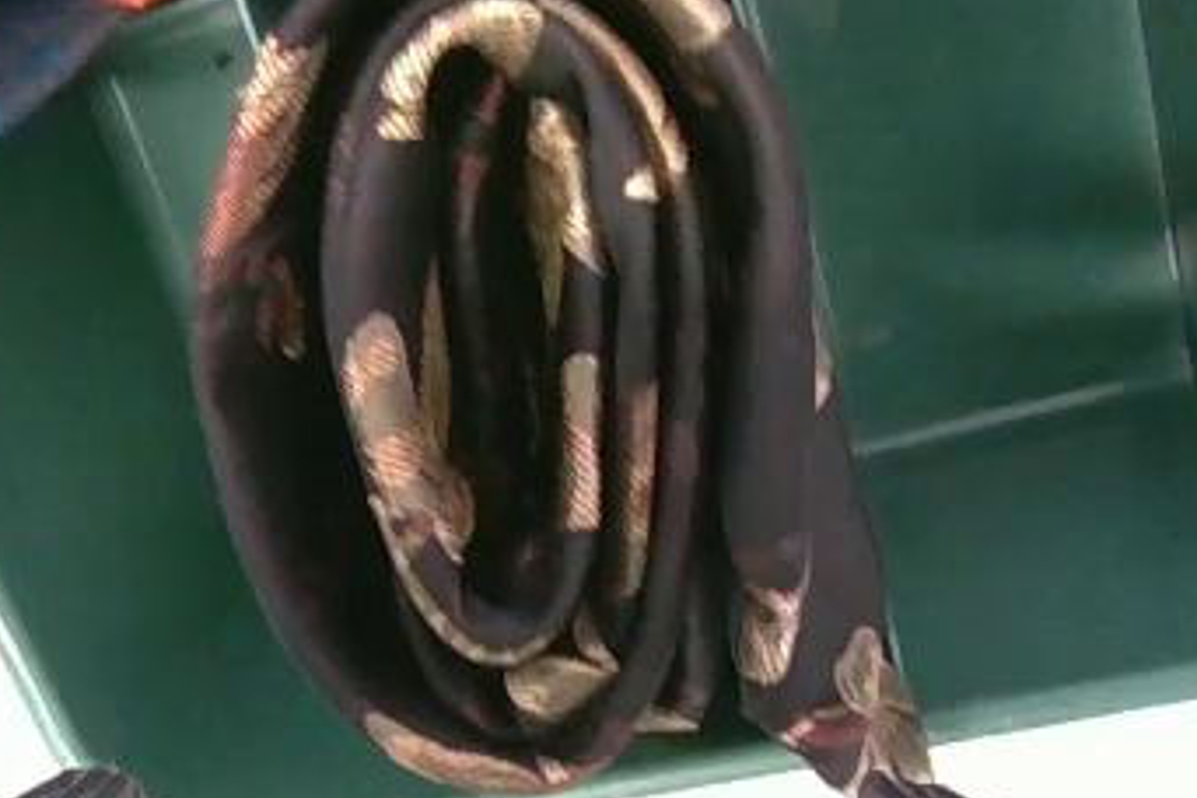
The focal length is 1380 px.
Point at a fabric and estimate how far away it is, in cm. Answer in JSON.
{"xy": [519, 400], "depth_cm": 15.0}
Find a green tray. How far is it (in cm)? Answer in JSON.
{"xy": [1188, 22], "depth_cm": 19.4}
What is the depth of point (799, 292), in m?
0.133
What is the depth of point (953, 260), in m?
0.239
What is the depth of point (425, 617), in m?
0.146
